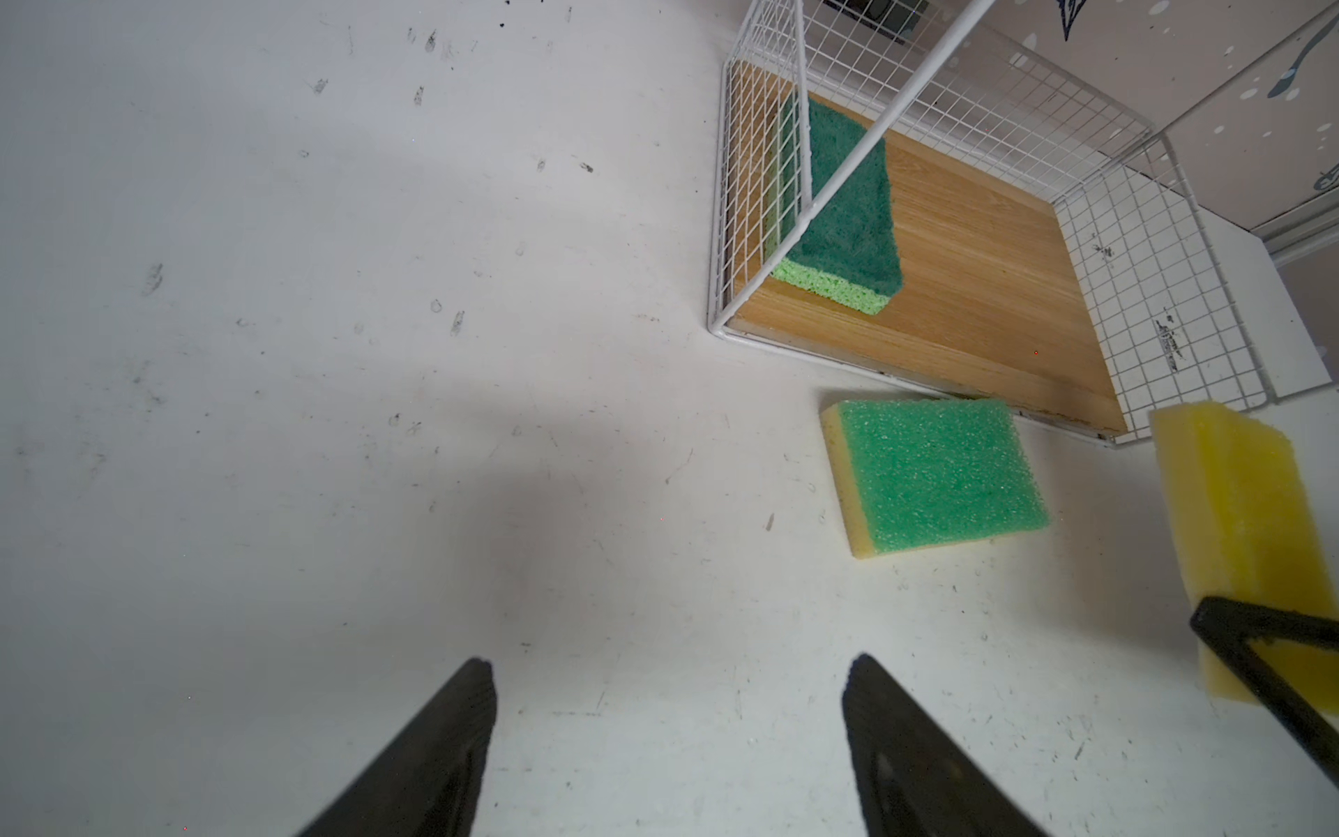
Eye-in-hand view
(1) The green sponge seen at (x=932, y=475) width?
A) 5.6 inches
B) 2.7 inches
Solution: B) 2.7 inches
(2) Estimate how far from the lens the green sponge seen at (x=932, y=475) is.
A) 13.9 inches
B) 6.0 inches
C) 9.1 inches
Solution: C) 9.1 inches
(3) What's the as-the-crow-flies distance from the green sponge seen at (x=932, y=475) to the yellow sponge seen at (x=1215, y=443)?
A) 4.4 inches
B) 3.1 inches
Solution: A) 4.4 inches
